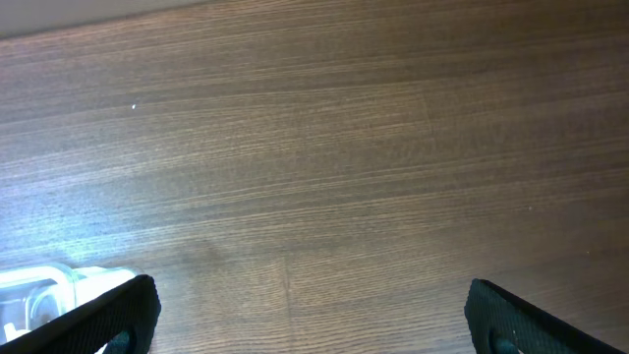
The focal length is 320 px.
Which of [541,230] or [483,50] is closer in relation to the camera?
[541,230]

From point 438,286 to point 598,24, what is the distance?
0.34 meters

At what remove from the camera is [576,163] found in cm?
32.1

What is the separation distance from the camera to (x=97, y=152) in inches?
12.67

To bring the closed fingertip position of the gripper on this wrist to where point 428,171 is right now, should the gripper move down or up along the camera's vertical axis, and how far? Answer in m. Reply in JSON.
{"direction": "up", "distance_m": 0.039}

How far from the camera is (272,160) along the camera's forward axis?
1.052 ft

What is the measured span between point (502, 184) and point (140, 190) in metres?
0.36

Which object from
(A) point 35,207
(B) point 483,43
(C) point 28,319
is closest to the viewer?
(C) point 28,319

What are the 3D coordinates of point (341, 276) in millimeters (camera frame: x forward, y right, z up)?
(300, 28, -95)

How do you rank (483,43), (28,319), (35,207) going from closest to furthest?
1. (28,319)
2. (35,207)
3. (483,43)

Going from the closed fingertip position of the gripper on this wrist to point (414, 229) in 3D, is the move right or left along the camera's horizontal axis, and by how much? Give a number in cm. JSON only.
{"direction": "right", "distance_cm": 10.0}

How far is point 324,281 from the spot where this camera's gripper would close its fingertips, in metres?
0.21

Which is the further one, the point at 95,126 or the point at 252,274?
the point at 95,126

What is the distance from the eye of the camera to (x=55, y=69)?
0.34 metres

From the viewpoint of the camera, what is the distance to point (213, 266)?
302 millimetres

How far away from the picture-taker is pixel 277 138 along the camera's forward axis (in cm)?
32.5

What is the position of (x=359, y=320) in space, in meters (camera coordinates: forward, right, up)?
(0.294, 0.044, -0.133)

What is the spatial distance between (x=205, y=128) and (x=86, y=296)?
7.61 inches

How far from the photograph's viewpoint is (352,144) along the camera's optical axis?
32.4 cm

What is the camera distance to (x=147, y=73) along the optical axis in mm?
338

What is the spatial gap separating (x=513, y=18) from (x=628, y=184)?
20.9 cm

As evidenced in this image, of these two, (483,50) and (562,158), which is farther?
(483,50)

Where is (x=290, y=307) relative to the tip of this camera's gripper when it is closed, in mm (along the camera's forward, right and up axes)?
(201, -20, -87)

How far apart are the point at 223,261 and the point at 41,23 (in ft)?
1.06

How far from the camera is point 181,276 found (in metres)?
0.30

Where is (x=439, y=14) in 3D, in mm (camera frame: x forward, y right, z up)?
(352, 142, 179)

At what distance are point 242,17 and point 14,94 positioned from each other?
25.4 cm
